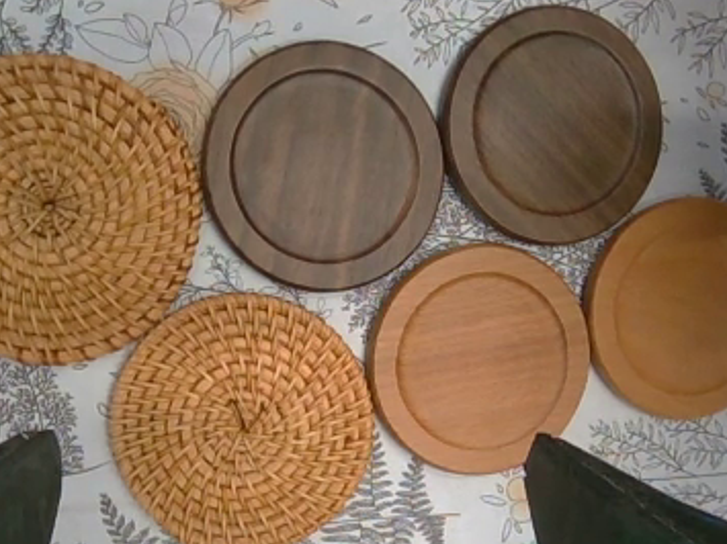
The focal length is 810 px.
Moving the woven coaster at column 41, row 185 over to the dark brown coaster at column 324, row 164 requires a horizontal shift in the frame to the right.
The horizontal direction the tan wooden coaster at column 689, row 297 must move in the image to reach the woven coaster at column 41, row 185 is left.
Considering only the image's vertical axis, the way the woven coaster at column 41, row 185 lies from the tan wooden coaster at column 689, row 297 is up.
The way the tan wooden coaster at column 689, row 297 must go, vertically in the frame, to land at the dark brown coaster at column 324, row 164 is up.
